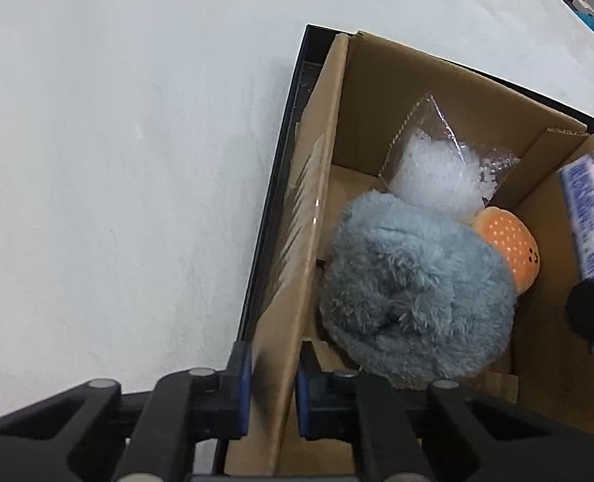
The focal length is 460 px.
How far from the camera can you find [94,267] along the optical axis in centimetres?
21.6

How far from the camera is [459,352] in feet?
0.51

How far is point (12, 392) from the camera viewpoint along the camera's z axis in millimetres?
178

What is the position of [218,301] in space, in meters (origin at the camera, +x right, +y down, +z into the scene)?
(-0.038, 0.029, 0.220)

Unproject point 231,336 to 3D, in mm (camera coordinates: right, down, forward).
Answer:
(-31, 45, 212)

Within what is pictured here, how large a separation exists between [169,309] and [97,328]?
3.7cm

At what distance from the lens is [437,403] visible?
88mm

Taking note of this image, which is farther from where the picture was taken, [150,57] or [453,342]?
[150,57]

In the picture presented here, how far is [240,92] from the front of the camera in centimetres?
28.8

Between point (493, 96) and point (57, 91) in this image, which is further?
point (57, 91)

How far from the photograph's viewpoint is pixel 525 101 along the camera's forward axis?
19.0 centimetres

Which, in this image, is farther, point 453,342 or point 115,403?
point 453,342

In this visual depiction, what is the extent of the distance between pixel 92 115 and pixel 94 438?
0.24 meters

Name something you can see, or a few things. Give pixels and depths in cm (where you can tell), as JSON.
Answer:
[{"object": "grey fluffy plush", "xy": [414, 301], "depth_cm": 15.5}, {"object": "orange burger toy", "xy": [509, 249]}]

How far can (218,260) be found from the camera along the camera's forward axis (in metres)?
0.23

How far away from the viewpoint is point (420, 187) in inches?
7.95

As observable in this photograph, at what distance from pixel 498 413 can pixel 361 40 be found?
15.7 centimetres

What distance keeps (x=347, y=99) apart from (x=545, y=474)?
0.618 ft
